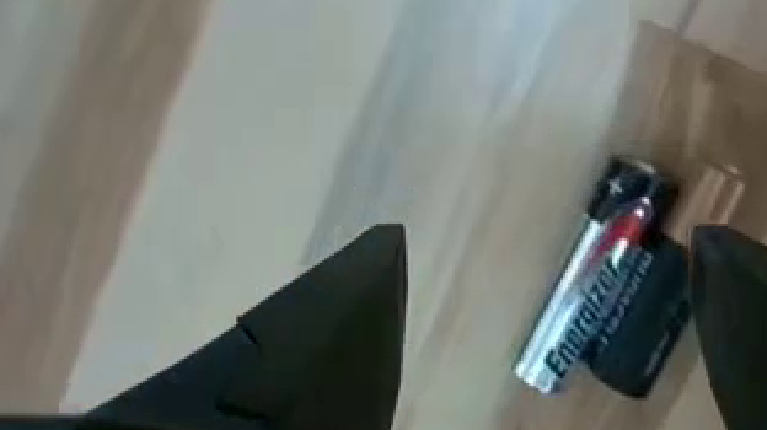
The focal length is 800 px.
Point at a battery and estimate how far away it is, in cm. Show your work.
Location: (633, 192)
Edge pixels: (531, 386), (649, 165)
Apparent size = √((649 − 531)² + (386 − 165)²) = 251 px
Actual size ≈ 5.0 cm
Distance = focal length × actual size / apparent size = 800 × 5.0 / 251 = 15.9 cm
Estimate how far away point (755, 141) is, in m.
0.157
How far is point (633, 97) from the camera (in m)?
0.162
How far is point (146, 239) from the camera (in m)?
0.191
